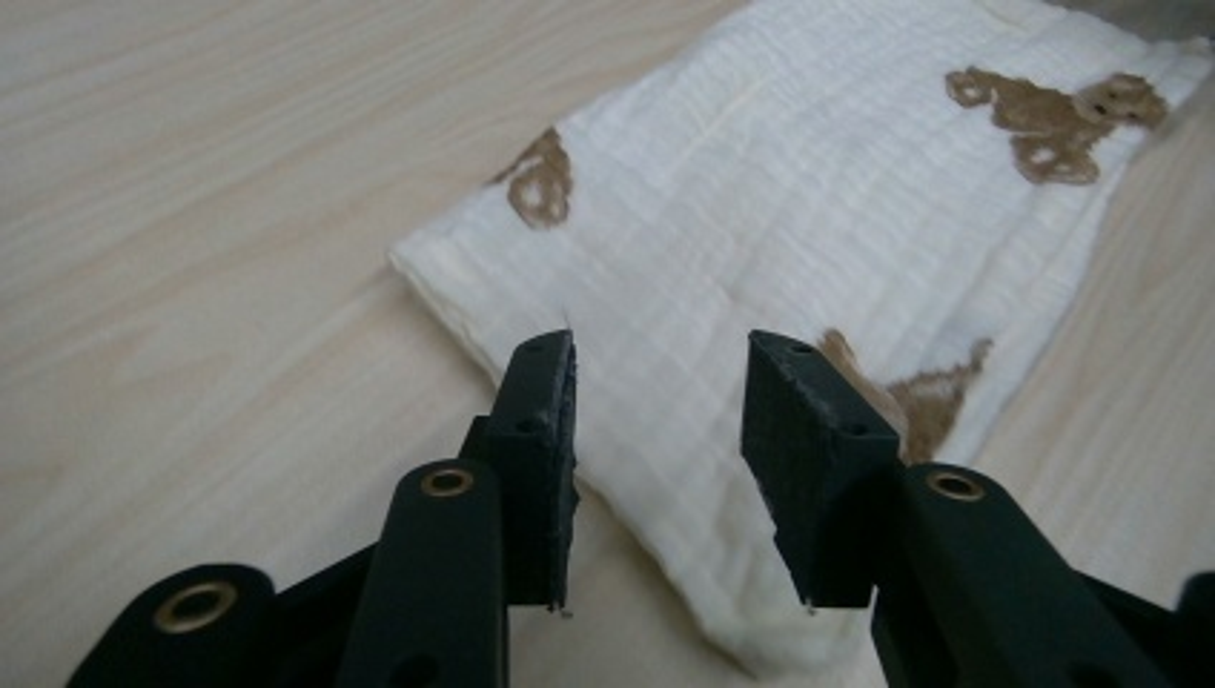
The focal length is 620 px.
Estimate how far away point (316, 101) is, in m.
0.209
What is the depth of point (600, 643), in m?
0.135
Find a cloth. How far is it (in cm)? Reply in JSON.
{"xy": [778, 193], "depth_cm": 20.4}
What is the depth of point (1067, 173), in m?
0.220
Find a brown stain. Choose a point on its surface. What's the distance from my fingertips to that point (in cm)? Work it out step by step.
Where the fingertips would meet: pixel (660, 385), depth ~ 11.4 cm
Brown stain: pixel (537, 173), depth ~ 18.6 cm
Ahead = object depth - fingertip depth = 18.6 - 11.4 = 7.2 cm
Right of the fingertips ~ -3.1 cm
Down from the fingertips ~ -5.9 cm
Total distance = sqrt(ahead**2 + right**2 + down**2) = sqrt(7.2**2 + (-3.1)**2 + (-5.9)**2) = 9.8 cm
